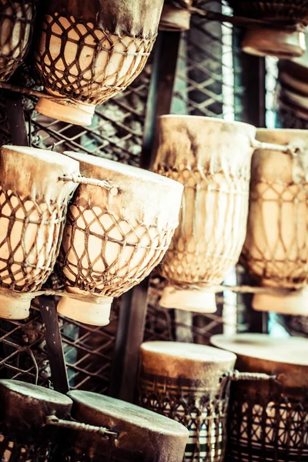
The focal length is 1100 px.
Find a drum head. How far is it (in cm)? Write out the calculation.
Position in the image: (120, 415)
Opposite edges: (68, 395), (186, 430)
Size in pixels = √((186 − 68)² + (430 − 395)²) = 123 px
Actual size ≈ 14.9 cm
Depth = focal length × actual size / size in pixels = 1100 × 14.9 / 123 = 133.3 cm
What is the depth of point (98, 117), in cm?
157.7
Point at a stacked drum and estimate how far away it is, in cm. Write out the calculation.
Position in the image: (189, 393)
Opposite edges: (162, 342), (223, 457)
Size in pixels = √((223 − 162)² + (457 − 342)²) = 130 px
Actual size ≈ 17.5 cm
Depth = focal length × actual size / size in pixels = 1100 × 17.5 / 130 = 148.1 cm
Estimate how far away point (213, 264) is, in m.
1.492
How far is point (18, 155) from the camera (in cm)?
124.4
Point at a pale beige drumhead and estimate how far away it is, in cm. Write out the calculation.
Position in the image: (131, 190)
Opposite edges: (65, 153), (179, 210)
Size in pixels = √((179 − 65)² + (210 − 153)²) = 127 px
Actual size ≈ 15.3 cm
Depth = focal length × actual size / size in pixels = 1100 × 15.3 / 127 = 132.5 cm
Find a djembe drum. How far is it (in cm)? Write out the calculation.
Position in the image: (205, 205)
Opposite edges: (197, 309), (209, 118)
Size in pixels = √((209 − 197)² + (309 − 118)²) = 191 px
Actual size ≈ 25.8 cm
Depth = focal length × actual size / size in pixels = 1100 × 25.8 / 191 = 148.6 cm
